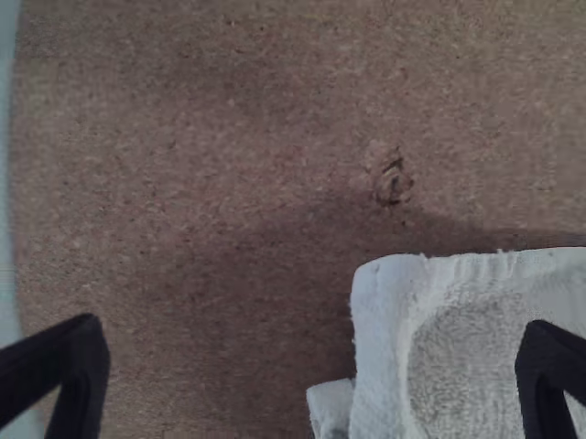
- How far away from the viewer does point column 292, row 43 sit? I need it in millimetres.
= 132
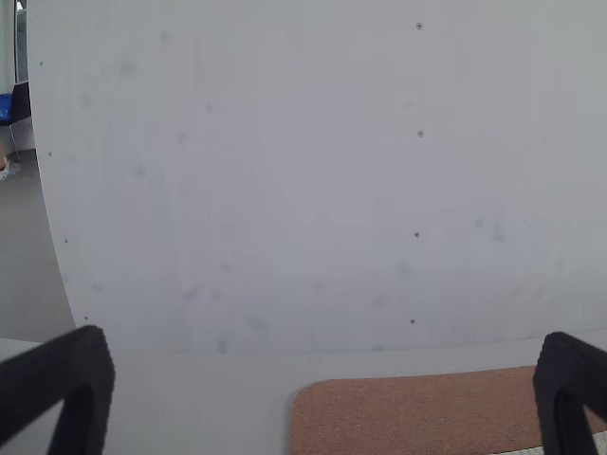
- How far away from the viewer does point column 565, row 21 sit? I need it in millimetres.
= 490
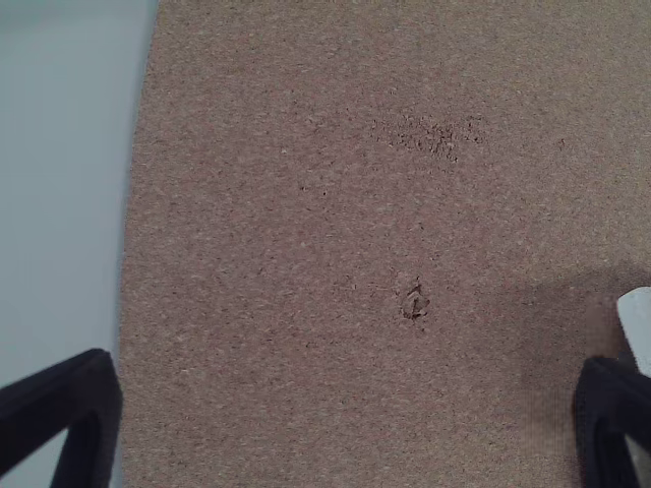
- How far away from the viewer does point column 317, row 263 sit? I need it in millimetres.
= 226
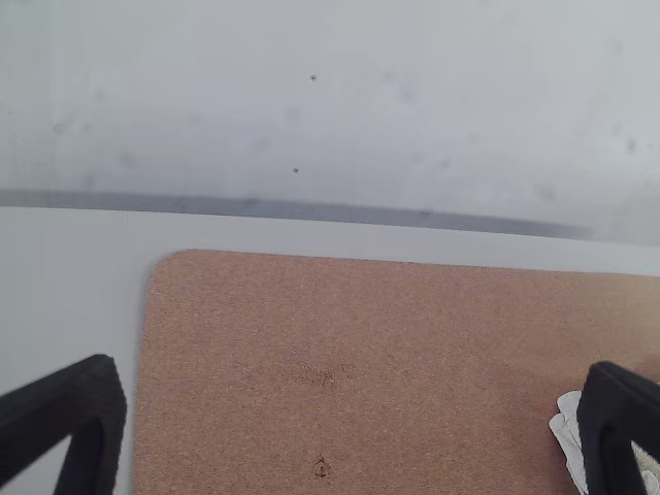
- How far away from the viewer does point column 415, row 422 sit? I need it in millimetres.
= 382
